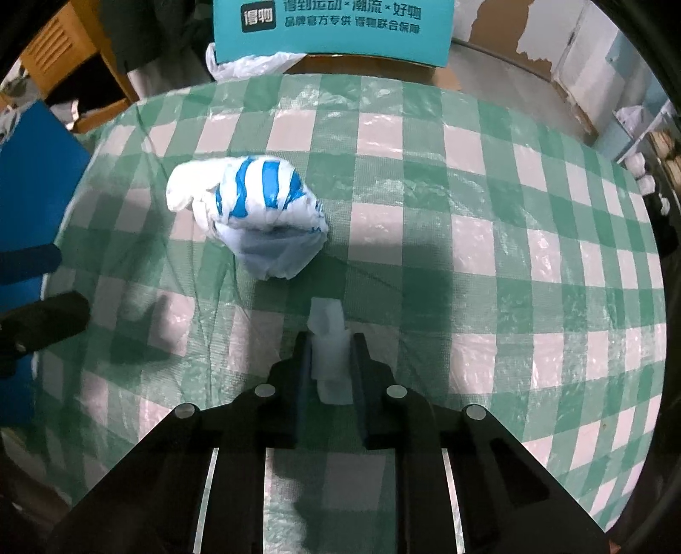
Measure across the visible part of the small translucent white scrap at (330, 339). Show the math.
Physical span ≈ 5.3 cm
Edges: (327, 298), (335, 405)
Apparent span = √((335 - 327)² + (405 - 298)²) = 107 px
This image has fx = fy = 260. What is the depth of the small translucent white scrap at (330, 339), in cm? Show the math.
Depth = focal length · physical span / apparent span = 260 · 5.3 / 107 = 12.9 cm
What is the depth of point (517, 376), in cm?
11.6
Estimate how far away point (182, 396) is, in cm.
11.9
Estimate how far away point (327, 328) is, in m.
0.122
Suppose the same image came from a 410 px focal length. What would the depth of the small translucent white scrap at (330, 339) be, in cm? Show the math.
Depth = focal length · physical span / apparent span = 410 · 5.3 / 107 = 20.3 cm
